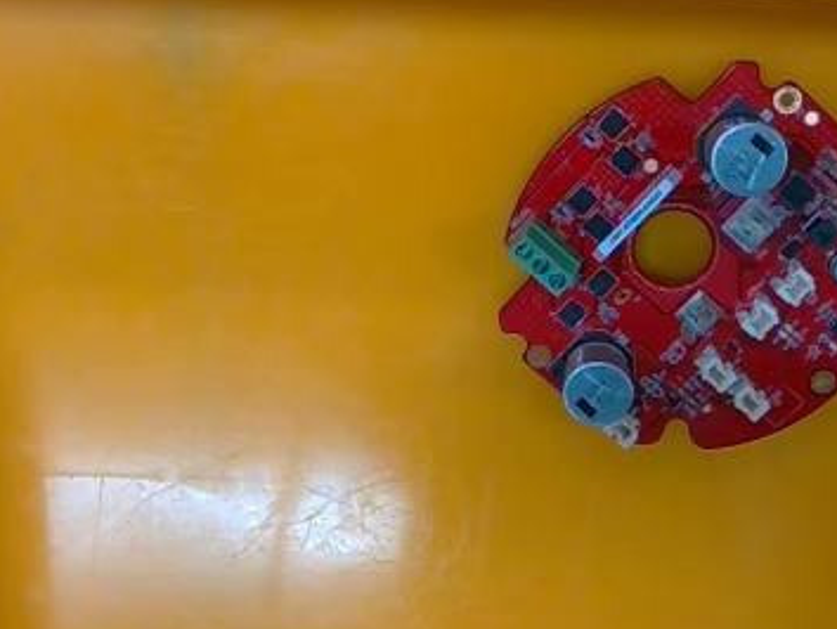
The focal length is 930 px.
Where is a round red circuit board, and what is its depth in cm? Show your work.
Pixel: (703, 258)
Opposite edges: (568, 131), (832, 396)
Apparent span = sqrt((832 - 568)**2 + (396 - 131)**2) = 374 px
Real span ~ 9.1 cm
Depth = focal length * real span / apparent span = 930 * 9.1 / 374 = 22.6 cm
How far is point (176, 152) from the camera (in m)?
0.215
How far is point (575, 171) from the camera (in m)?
0.216
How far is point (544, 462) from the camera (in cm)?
24.9
